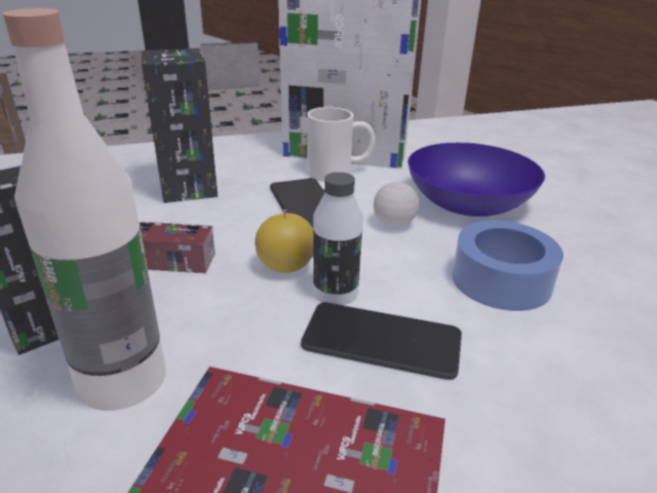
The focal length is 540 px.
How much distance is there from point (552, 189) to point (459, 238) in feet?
1.025

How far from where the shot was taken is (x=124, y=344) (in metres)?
0.419

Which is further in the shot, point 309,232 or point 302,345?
point 309,232

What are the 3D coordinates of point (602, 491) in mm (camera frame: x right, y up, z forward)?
(200, -179, 394)

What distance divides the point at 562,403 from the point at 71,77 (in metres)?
0.455

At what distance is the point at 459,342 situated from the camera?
51.6 centimetres

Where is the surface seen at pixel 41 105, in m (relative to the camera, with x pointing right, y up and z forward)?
(-0.178, 0.088, 0.335)

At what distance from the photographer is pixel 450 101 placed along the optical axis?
5.923 ft

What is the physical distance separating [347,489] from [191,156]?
51.7 centimetres

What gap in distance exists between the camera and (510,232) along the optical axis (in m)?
0.627

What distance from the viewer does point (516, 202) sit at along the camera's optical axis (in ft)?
2.290

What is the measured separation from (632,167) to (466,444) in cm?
69.4

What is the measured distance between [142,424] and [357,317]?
222mm

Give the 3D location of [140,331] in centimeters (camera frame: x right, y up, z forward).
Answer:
(-14.9, -6.7, 42.6)

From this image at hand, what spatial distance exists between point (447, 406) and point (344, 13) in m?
0.576

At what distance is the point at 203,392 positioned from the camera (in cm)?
42.5

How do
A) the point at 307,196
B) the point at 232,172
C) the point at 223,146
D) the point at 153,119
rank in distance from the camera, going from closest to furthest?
1. the point at 153,119
2. the point at 307,196
3. the point at 232,172
4. the point at 223,146

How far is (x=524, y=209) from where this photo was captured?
77.3 cm

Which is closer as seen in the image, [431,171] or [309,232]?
[309,232]

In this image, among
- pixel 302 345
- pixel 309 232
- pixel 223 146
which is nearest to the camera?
pixel 302 345

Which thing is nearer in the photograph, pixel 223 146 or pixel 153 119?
pixel 153 119

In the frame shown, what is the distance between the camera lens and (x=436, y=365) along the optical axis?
489 mm

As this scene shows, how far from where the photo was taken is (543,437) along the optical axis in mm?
434
